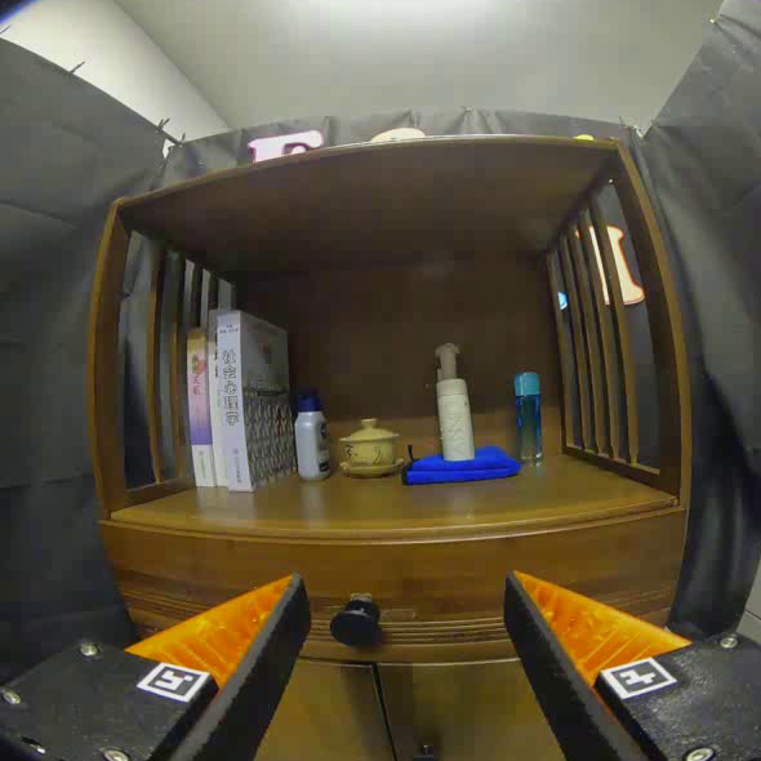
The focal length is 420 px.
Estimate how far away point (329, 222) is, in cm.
47.4
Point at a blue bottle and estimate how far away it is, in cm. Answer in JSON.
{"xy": [526, 382], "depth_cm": 55.6}
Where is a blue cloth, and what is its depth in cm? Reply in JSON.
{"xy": [492, 463], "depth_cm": 49.3}
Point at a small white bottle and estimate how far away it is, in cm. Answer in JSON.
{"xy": [452, 388], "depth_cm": 57.8}
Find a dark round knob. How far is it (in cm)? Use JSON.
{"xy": [355, 627], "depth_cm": 26.2}
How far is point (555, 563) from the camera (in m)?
0.290
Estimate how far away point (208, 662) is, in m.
0.079
